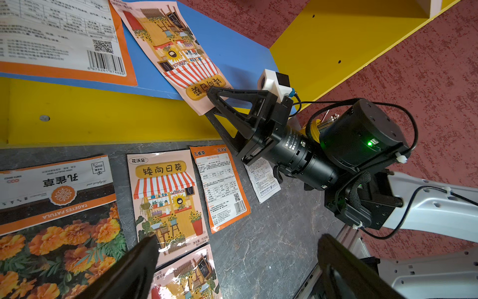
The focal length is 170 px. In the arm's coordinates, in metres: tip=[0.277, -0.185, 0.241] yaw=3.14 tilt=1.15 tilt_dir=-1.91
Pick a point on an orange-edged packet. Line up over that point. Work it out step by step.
Orange-edged packet: at (51, 38)
Spot straight below the gripper: (146, 255)
Gap right in the picture ~ -0.154 m
Gap up in the picture ~ 0.155 m
Picture right, in the arm's axes = (cos(yaw), sin(yaw)) = (cos(3.14), sin(3.14)) = (-1.000, 0.002)
Picture up, in the arm's axes = (-sin(yaw), cos(yaw)) = (-0.002, -1.000)
Move = gap right * picture right + gap up * picture up = -0.154 * (-1.000, 0.002) + 0.155 * (-0.002, -1.000) = (0.154, -0.155) m
Target = tip + move = (0.277, -0.185) + (0.154, -0.155) = (0.431, -0.340) m
Length of the move = sqrt(0.154**2 + (-0.155)**2) = 0.218 m
Lined up before moving (within 0.02 m)? 0.218 >= 0.02, so no
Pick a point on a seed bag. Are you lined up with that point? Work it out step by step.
Seed bag: at (178, 51)
Spot straight below the gripper: (146, 255)
Gap right in the picture ~ -0.051 m, ignoring height (the point only appears right of the landing spot because of the viewpoint)
Gap up in the picture ~ 0.241 m
Picture right, in the arm's axes = (cos(yaw), sin(yaw)) = (cos(3.14), sin(3.14)) = (-1.000, 0.002)
Picture up, in the arm's axes = (-sin(yaw), cos(yaw)) = (-0.002, -1.000)
Move = gap right * picture right + gap up * picture up = -0.051 * (-1.000, 0.002) + 0.241 * (-0.002, -1.000) = (0.051, -0.241) m
Target = tip + move = (0.277, -0.185) + (0.051, -0.241) = (0.328, -0.426) m
Length of the move = sqrt(0.051**2 + (-0.241)**2) = 0.246 m
Lined up (within 0.02 m)? 0.246 >= 0.02, so no
